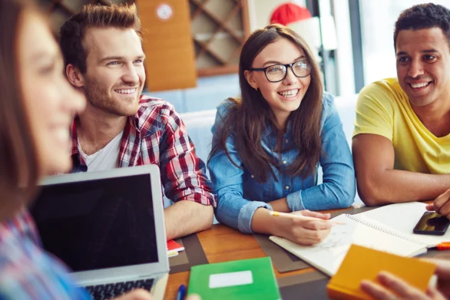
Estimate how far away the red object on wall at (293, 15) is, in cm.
260.5
